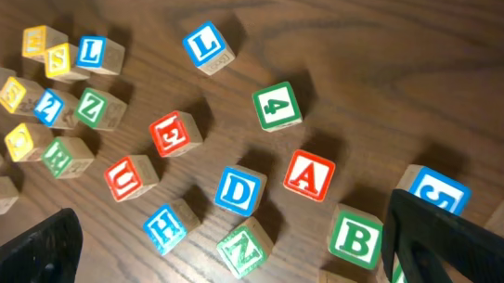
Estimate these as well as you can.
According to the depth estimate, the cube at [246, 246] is 8.7 inches from the camera.
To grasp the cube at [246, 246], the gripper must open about 1.5 inches.
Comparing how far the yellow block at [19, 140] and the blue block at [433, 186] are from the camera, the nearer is the blue block.
